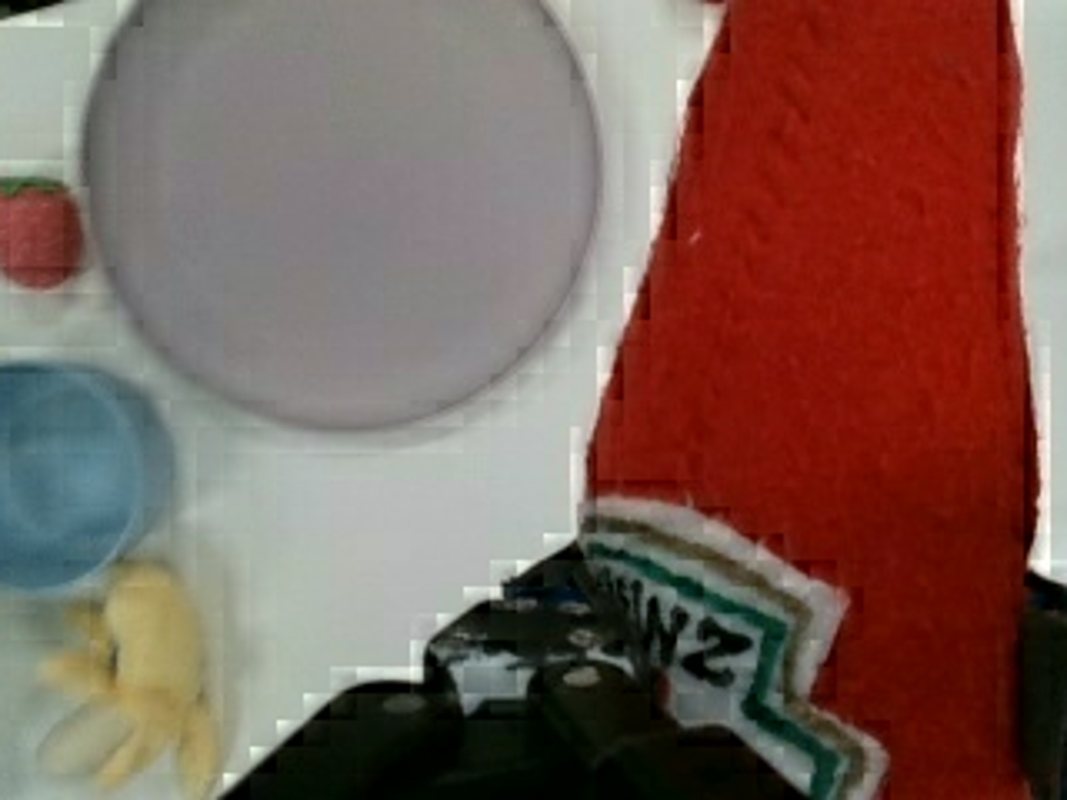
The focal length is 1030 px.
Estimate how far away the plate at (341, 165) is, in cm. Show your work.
Physical size: about 23.5 cm
Edges: (91, 215), (595, 215)
Size in pixels = 595 - 91 = 504 px
Depth = focal length * physical size / size in pixels = 1030 * 23.5 / 504 = 48.0 cm
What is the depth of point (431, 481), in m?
0.49
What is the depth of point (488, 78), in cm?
49.2
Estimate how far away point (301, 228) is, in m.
0.49
